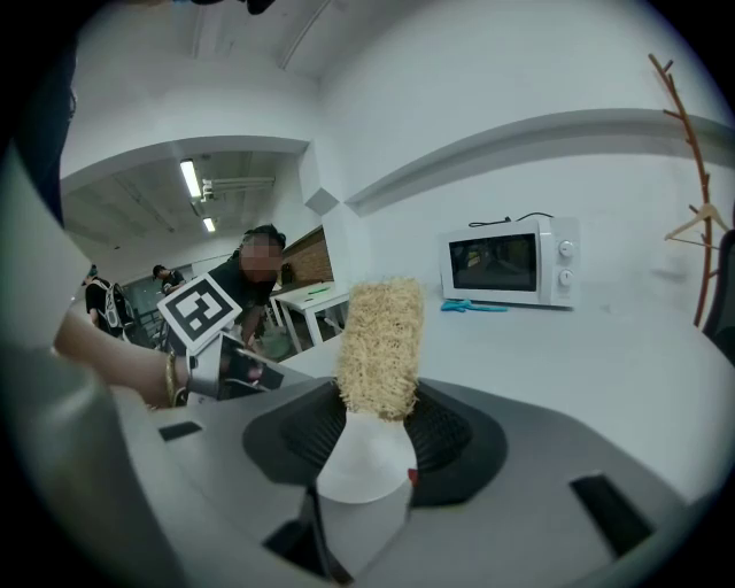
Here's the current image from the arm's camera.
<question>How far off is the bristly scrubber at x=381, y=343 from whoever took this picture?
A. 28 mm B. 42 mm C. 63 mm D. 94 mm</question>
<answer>D.</answer>
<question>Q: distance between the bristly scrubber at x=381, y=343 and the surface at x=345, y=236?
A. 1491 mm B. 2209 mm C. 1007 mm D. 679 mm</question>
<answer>A.</answer>
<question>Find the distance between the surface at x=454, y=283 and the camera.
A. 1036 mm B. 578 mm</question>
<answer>B.</answer>
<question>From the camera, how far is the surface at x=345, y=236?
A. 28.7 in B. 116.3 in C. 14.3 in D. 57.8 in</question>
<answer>D.</answer>
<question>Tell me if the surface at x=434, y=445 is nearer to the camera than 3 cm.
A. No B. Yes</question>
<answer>A.</answer>
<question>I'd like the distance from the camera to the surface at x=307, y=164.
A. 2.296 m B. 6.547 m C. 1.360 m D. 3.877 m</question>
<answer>C.</answer>
